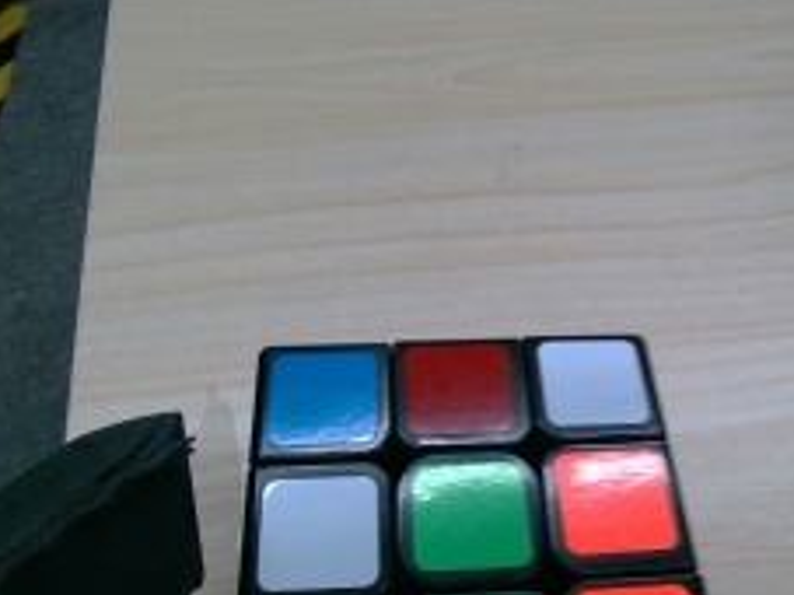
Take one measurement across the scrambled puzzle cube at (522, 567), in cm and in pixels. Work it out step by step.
Actual size ≈ 5.4 cm
Opposite edges: (242, 577), (693, 561)
Size in the image = sqrt((693 - 242)^2 + (577 - 561)^2) = 451 px
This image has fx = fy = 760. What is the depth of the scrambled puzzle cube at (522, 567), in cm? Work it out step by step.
Depth = focal length * actual size / size in the image = 760 * 5.4 / 451 = 9.1 cm
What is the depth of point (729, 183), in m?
0.215
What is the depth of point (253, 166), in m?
0.204
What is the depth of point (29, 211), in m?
1.003
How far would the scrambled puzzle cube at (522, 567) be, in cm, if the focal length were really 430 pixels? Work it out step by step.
Depth = focal length * actual size / size in the image = 430 * 5.4 / 451 = 5.1 cm
